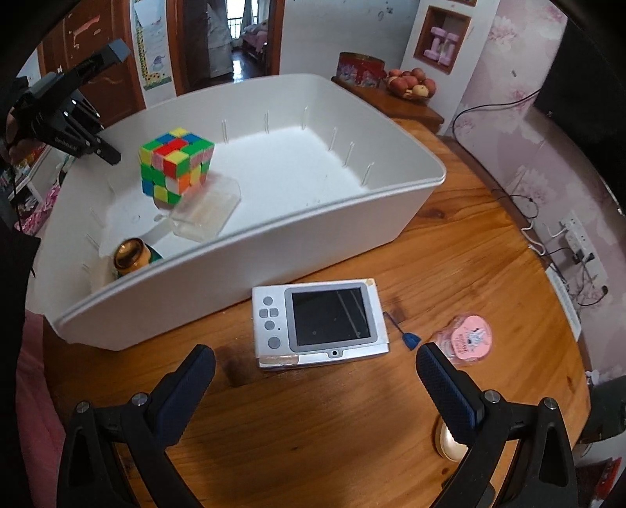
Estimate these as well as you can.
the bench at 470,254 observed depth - 9.5 inches
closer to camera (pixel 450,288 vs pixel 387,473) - Pixel 387,473
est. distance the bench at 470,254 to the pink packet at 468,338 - 4.5 inches
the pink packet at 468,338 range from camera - 6.8 inches
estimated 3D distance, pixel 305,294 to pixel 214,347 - 3.2 inches
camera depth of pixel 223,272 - 5.1 inches
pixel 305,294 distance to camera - 6.6 inches
